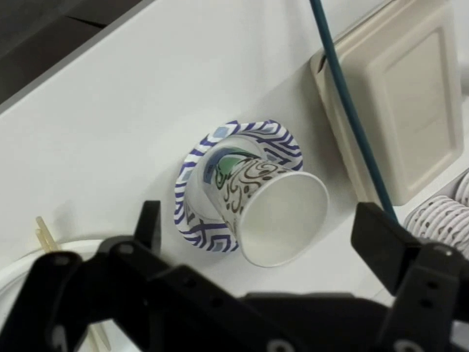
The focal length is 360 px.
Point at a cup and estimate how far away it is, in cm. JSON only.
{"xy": [269, 198], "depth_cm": 28.3}
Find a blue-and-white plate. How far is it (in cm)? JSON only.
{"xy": [261, 137], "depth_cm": 36.5}
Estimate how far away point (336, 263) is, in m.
0.537
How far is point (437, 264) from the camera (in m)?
0.107
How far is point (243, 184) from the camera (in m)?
0.290
